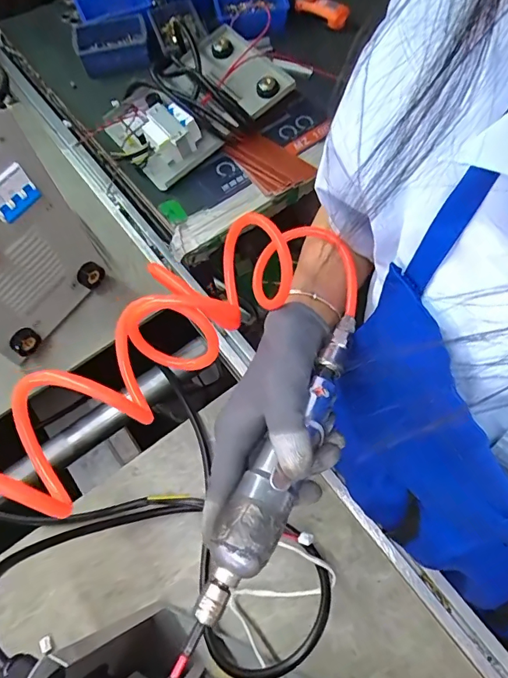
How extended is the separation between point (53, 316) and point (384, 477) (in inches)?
20.50

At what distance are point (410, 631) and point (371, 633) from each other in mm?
46

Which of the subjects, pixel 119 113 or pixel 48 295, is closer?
pixel 48 295

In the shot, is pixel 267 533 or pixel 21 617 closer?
pixel 267 533

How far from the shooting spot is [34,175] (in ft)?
1.762

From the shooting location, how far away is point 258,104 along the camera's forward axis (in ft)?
2.677

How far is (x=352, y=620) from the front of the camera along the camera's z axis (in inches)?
20.71

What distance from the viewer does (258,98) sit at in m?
0.808

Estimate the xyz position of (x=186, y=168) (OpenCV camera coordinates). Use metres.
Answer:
(-0.114, -0.288, 0.767)

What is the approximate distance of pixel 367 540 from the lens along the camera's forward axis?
565 millimetres

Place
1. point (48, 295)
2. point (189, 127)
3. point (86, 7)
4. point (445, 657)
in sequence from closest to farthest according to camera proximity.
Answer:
point (445, 657), point (48, 295), point (189, 127), point (86, 7)

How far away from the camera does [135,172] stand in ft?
2.590

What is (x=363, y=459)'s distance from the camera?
436mm

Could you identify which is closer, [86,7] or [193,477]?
[193,477]

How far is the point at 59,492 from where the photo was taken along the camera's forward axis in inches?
10.61

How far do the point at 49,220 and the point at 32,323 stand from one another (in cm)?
15.5

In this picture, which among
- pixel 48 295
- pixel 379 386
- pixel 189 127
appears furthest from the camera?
pixel 189 127

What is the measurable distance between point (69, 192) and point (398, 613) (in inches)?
31.09

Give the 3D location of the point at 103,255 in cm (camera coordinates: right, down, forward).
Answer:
(-24.3, -13.4, 73.1)

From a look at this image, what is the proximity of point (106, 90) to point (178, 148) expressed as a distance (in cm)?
36.9

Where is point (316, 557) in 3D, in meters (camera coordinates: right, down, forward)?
(0.070, 0.244, 0.494)

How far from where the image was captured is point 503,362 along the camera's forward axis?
23.6cm

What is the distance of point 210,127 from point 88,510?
2.052ft
